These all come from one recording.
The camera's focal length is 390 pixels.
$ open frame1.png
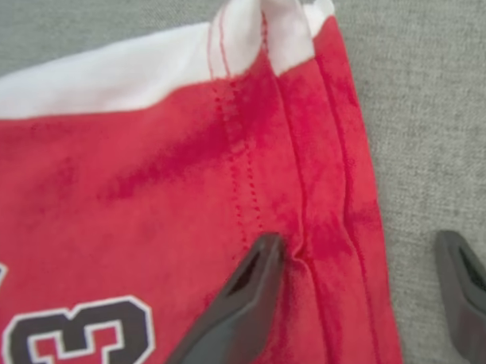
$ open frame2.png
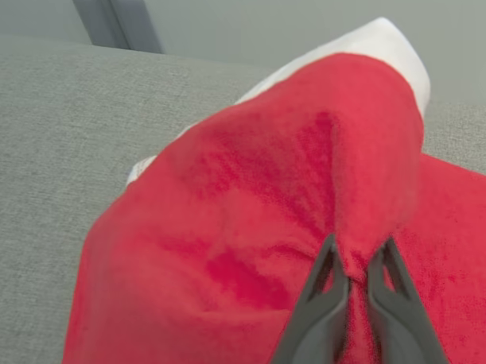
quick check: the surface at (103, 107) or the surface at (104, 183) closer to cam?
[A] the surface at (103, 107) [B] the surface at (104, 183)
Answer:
B
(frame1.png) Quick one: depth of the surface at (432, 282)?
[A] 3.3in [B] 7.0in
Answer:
A
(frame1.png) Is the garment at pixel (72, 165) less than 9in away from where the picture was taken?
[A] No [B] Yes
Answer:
B
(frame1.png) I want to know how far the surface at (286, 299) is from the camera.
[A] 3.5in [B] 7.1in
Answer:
A
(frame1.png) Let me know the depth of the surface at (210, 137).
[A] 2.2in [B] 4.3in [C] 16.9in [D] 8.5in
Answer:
B
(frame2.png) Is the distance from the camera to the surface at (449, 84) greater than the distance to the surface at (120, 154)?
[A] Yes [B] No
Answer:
A
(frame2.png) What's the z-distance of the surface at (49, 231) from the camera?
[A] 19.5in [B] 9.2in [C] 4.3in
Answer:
B
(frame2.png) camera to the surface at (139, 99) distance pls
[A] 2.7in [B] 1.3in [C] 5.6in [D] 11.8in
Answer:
D
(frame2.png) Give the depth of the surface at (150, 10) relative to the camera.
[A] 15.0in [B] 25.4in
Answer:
B
